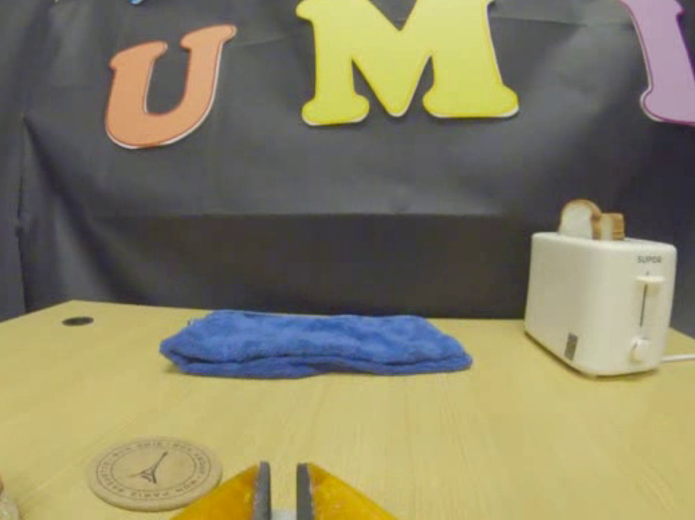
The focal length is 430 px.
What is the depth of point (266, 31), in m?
0.69
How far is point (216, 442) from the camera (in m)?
0.31
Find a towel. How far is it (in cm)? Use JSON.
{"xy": [236, 342], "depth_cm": 49.1}
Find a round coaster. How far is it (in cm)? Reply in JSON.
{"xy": [153, 472], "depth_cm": 25.6}
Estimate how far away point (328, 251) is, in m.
0.69
